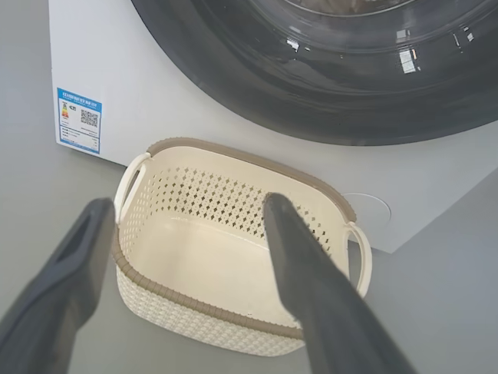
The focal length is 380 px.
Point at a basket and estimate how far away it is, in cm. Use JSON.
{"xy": [196, 284], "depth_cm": 49.4}
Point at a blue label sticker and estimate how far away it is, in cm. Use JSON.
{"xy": [80, 111], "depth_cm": 52.2}
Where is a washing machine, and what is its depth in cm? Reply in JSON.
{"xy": [350, 23], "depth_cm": 39.6}
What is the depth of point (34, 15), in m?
0.844
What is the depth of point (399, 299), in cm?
55.1
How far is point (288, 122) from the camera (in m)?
0.409
